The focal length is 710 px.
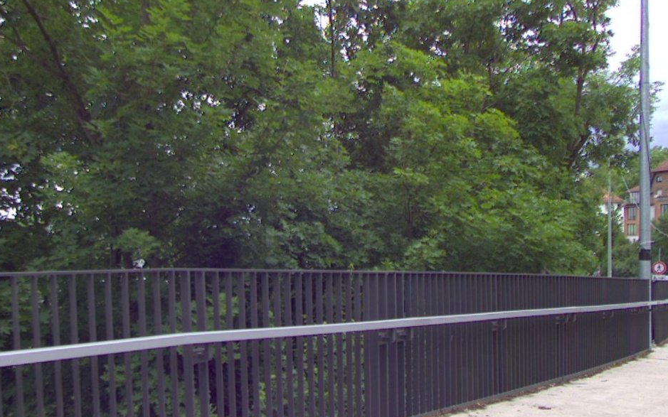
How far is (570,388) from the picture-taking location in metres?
8.41

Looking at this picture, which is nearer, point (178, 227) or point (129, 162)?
point (129, 162)

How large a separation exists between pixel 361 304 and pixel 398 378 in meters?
0.84

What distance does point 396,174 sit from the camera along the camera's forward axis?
1212 cm

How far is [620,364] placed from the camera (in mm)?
10922

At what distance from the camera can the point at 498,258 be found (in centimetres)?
1132

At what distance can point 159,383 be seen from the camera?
686 cm

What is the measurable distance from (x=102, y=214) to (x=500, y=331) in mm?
4459

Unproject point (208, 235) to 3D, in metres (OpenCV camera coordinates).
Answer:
(-1.44, 0.30, 7.96)

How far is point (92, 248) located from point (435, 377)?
136 inches

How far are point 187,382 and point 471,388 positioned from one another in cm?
314

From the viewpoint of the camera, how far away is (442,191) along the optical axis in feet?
40.2

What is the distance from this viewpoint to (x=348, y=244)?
11.4 meters

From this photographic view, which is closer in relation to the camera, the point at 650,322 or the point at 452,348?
the point at 452,348

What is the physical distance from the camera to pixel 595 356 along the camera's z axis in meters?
10.4

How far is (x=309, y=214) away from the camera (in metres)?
11.8

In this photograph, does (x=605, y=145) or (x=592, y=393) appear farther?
(x=605, y=145)

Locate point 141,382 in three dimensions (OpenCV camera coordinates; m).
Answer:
(-1.96, 1.70, 6.90)

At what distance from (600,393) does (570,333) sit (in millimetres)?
1312

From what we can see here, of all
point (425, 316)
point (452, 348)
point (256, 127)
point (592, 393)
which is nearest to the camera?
point (425, 316)

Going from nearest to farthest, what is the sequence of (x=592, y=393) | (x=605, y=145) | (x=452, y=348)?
(x=452, y=348) < (x=592, y=393) < (x=605, y=145)

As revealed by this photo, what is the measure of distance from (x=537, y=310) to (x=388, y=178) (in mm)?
4372

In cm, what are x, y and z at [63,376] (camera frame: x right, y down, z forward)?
(-336, 201, 833)
